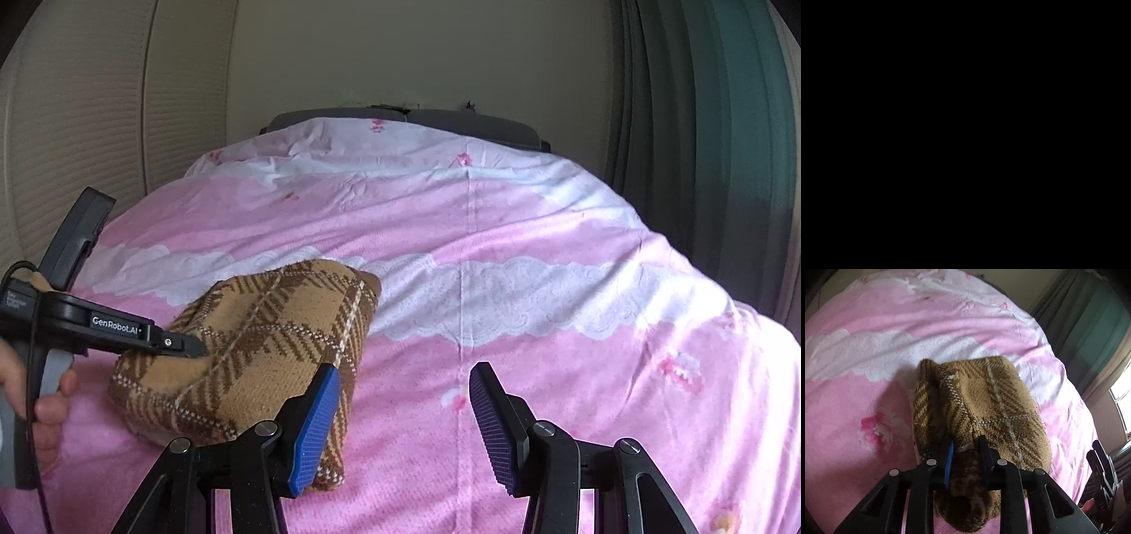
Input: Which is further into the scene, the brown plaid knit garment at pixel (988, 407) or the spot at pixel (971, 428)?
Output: brown plaid knit garment at pixel (988, 407)
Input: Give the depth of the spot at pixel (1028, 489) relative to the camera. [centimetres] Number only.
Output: 6.3
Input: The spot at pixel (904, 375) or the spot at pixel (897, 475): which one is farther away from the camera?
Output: spot at pixel (904, 375)
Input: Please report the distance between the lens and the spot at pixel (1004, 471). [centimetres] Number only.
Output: 6.8
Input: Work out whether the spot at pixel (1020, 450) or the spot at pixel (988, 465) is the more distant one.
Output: spot at pixel (1020, 450)
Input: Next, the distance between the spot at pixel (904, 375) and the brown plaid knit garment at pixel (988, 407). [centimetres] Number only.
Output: 12.9
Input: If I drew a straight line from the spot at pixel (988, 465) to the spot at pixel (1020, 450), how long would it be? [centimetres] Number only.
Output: 6.2
